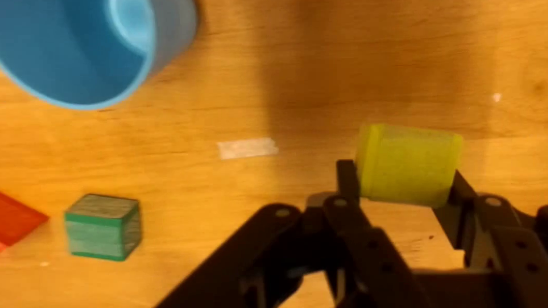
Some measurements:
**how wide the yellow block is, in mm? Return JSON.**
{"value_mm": 38}

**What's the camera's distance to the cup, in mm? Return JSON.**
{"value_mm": 229}

